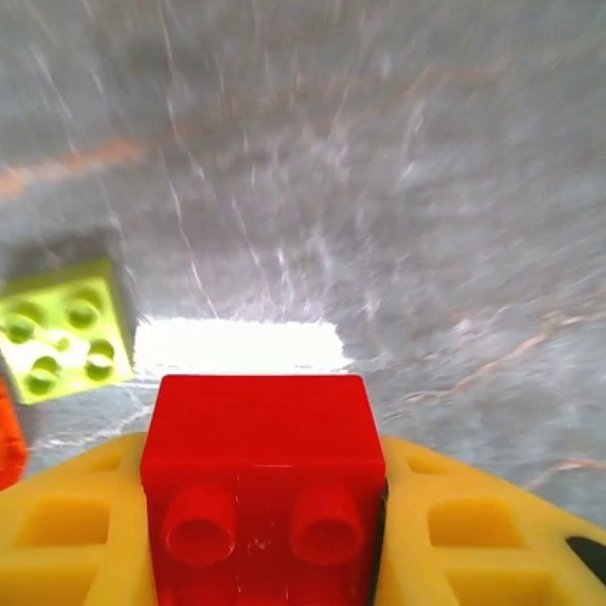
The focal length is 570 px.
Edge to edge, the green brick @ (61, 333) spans 3.3 centimetres.
